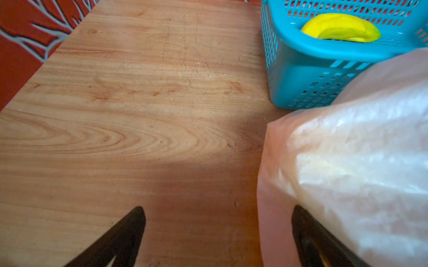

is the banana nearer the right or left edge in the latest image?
Right
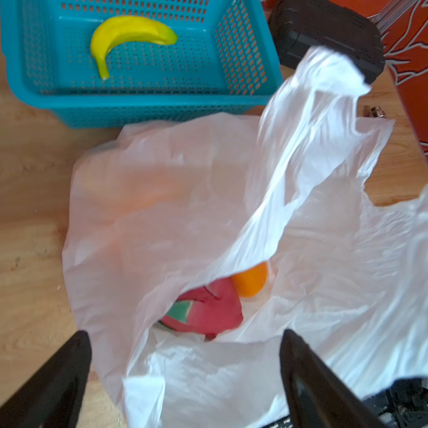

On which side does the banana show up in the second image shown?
Left
